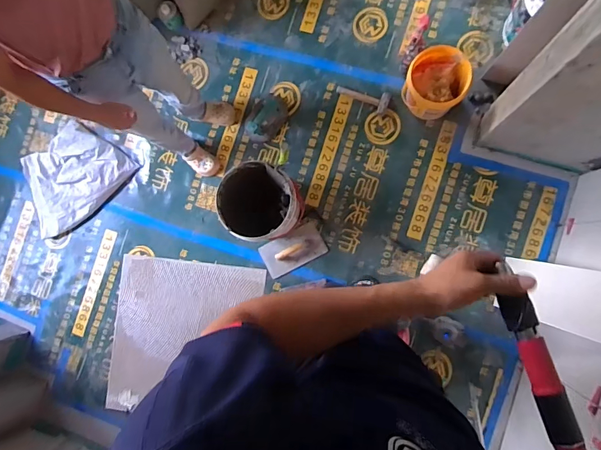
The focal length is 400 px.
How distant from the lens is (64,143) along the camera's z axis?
191.0cm

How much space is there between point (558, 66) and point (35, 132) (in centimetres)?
223.9

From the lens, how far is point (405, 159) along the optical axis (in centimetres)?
179.5

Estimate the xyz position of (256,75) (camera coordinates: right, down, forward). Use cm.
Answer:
(-21.1, -72.6, 191.7)

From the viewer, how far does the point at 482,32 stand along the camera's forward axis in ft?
5.777

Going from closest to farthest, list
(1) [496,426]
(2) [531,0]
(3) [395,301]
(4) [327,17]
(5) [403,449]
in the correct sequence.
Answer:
(5) [403,449], (3) [395,301], (2) [531,0], (1) [496,426], (4) [327,17]

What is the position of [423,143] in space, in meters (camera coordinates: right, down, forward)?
(0.554, -0.369, 1.786)

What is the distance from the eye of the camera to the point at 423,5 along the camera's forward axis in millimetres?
1779

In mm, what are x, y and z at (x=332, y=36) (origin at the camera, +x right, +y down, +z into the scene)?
(152, -887, 1861)

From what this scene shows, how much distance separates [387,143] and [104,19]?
121.9 centimetres

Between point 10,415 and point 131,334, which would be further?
point 10,415

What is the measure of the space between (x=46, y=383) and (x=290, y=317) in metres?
1.904

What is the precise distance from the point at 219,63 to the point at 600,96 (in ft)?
5.144

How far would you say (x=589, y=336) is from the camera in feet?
4.106

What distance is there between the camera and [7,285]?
6.349 ft

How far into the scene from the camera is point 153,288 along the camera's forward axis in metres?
1.542

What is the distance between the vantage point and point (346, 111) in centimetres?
183.7

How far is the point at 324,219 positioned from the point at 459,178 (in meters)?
0.627

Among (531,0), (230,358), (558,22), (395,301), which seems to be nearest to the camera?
(230,358)

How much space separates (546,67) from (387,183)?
781 mm

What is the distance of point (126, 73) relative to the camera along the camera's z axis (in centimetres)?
112.6

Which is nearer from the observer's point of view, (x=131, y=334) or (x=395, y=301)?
(x=395, y=301)

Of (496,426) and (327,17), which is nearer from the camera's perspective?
(496,426)
